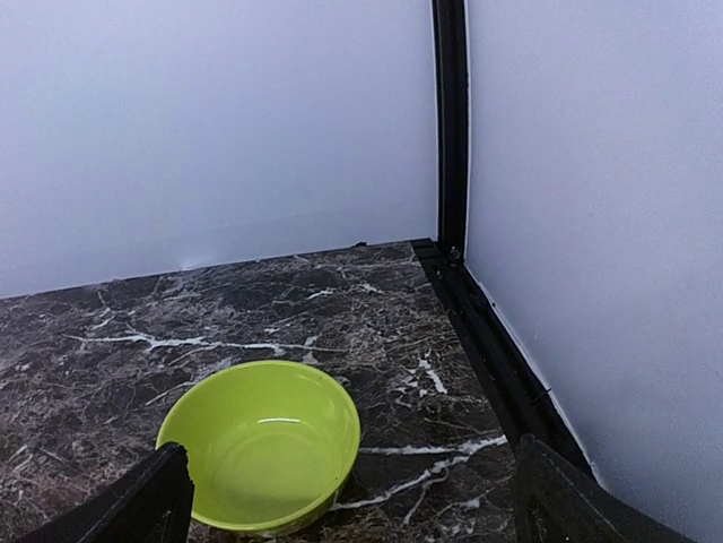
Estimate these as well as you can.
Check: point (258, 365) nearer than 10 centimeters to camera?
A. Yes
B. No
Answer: B.
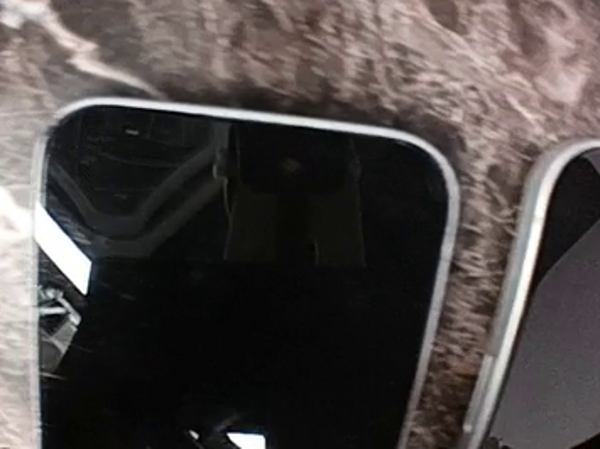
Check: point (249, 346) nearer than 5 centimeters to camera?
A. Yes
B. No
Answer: B.
